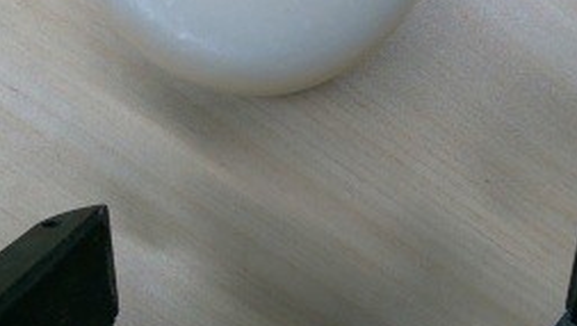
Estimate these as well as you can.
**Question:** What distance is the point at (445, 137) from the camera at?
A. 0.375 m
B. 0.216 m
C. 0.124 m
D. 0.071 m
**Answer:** C. 0.124 m

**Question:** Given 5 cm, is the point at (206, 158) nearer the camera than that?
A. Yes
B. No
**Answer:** B. No

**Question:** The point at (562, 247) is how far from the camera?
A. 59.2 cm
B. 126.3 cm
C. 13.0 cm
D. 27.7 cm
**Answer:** C. 13.0 cm

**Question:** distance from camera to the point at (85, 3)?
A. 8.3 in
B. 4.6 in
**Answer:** B. 4.6 in

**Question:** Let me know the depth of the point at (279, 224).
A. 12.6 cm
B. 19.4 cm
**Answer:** A. 12.6 cm

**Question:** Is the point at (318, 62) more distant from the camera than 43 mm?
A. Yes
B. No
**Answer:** A. Yes

